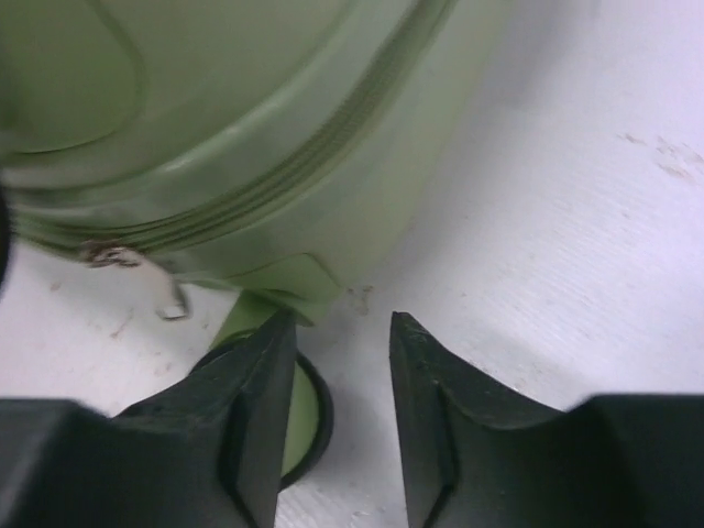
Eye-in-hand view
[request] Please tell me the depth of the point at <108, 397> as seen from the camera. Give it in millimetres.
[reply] 239 millimetres or so.
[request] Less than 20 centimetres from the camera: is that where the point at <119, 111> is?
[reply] yes
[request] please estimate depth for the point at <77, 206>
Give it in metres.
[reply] It's roughly 0.110 metres from the lens.
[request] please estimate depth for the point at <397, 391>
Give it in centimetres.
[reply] Depth: 13.4 centimetres.
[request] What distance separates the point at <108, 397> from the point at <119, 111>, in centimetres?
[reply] About 19.3 centimetres.
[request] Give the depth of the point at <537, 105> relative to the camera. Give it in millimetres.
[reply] I'd say 250 millimetres.
